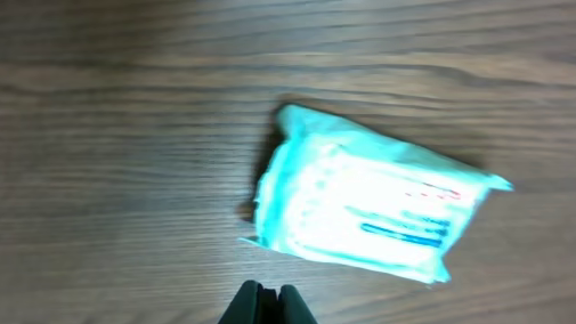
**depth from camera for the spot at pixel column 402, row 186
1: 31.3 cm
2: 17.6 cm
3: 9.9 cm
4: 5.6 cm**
2

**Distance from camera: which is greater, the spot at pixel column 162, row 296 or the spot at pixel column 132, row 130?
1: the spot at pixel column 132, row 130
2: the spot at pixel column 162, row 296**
2

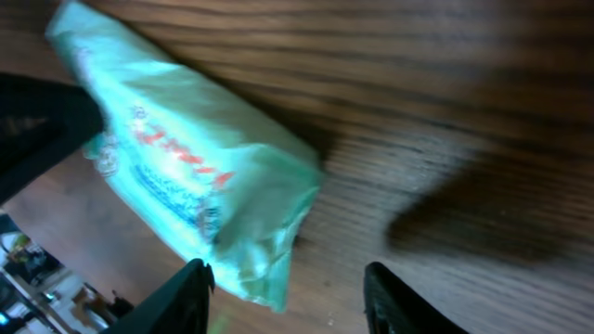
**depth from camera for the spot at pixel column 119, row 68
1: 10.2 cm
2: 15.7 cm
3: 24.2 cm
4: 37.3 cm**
1

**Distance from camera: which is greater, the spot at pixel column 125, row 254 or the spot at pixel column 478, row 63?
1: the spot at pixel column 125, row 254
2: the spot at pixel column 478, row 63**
1

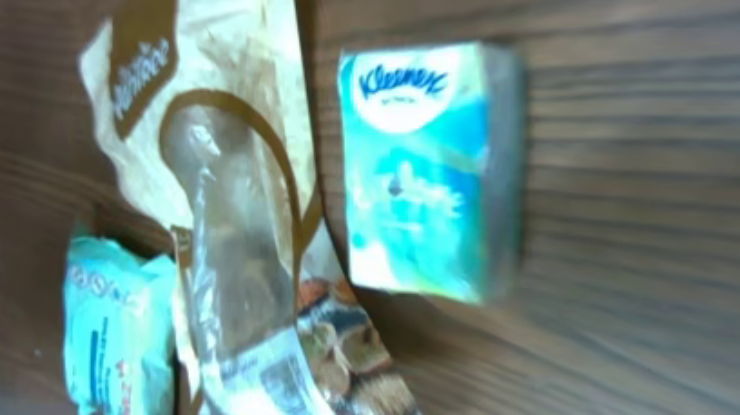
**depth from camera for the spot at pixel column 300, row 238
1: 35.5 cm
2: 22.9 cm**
2

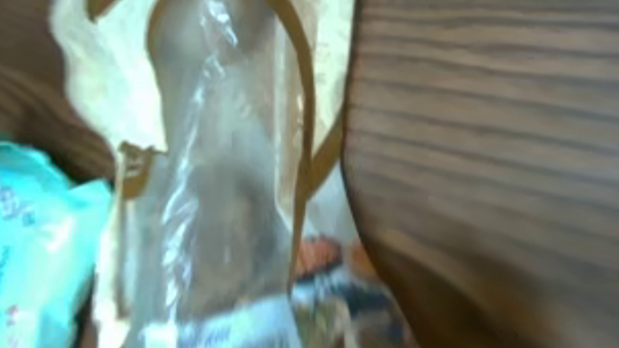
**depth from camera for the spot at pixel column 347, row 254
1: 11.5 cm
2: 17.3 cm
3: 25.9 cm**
2

